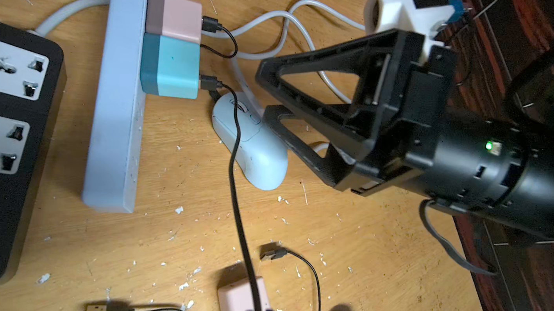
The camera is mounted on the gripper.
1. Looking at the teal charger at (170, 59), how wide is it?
4.4 cm
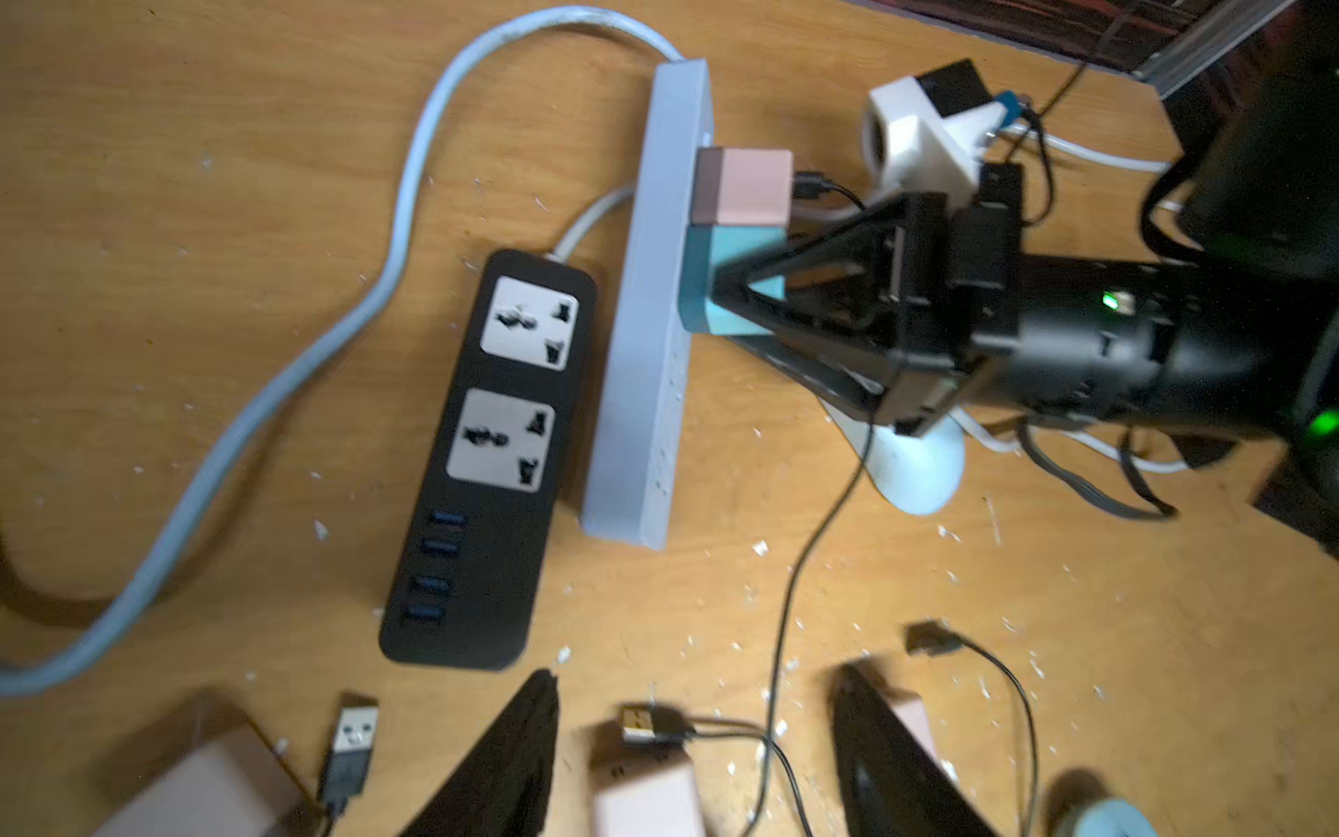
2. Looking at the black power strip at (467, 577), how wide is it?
4.7 cm
